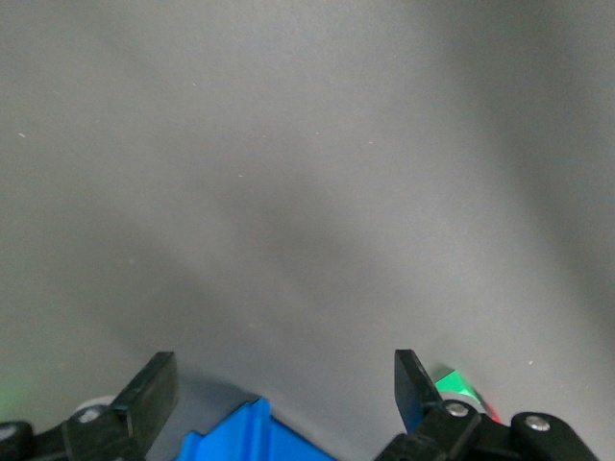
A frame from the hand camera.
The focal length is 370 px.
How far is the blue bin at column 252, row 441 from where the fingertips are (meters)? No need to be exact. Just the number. 0.34
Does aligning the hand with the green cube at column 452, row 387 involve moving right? Yes.
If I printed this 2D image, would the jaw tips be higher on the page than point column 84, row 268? No.
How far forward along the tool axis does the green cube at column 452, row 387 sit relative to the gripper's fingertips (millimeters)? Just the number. 305
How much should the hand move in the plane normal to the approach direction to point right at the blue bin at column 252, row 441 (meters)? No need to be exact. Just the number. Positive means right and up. [-0.06, -0.21]
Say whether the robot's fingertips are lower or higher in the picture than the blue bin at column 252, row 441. Higher.
